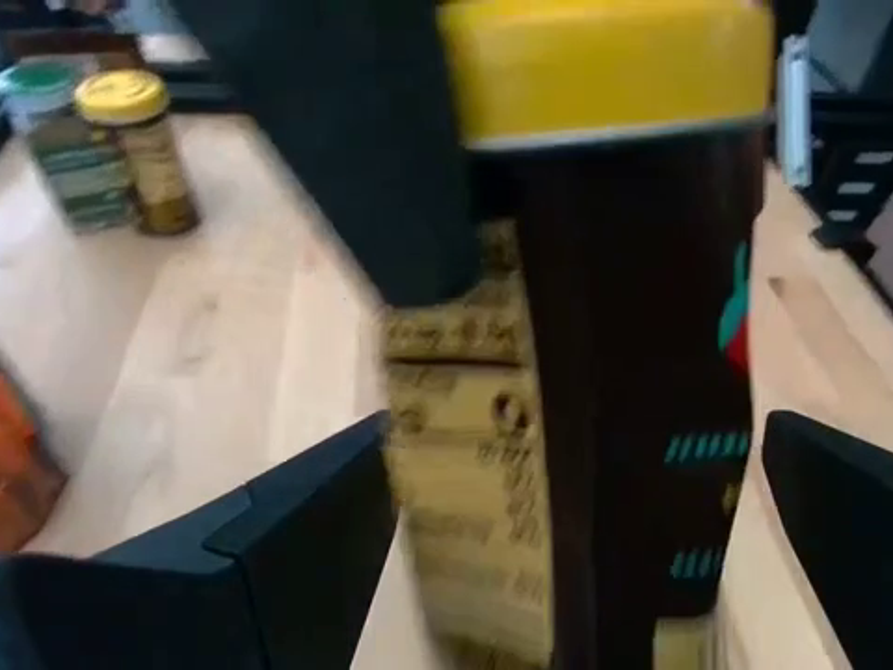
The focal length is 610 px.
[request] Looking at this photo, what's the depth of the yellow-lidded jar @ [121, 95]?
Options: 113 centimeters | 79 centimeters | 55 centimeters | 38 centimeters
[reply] 38 centimeters
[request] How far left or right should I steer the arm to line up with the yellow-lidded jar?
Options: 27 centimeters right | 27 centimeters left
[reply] 27 centimeters left
